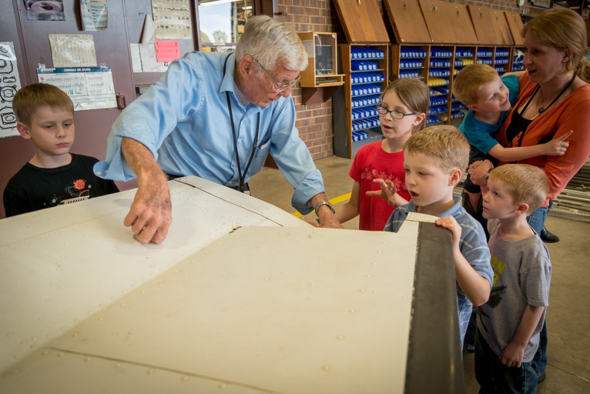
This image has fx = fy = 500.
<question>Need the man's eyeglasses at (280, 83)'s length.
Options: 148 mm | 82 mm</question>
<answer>148 mm</answer>
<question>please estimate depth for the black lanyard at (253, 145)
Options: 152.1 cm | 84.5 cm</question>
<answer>152.1 cm</answer>
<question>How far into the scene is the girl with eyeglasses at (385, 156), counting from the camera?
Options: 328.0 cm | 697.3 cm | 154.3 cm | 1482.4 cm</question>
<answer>154.3 cm</answer>
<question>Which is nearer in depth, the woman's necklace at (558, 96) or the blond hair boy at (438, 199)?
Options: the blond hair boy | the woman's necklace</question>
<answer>the blond hair boy</answer>
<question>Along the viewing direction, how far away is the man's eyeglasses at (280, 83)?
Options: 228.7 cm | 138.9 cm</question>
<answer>138.9 cm</answer>
